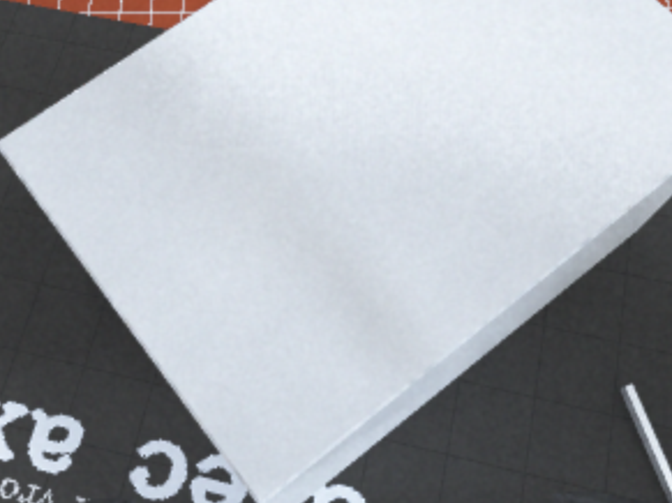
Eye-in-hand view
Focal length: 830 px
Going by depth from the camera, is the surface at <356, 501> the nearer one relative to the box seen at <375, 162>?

no

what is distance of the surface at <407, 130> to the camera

Approximately 0.206 metres.

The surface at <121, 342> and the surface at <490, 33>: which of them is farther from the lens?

The farther one is the surface at <121, 342>.

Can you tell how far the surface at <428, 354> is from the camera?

It's 0.187 metres away.

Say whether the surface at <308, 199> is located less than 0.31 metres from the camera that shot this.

yes

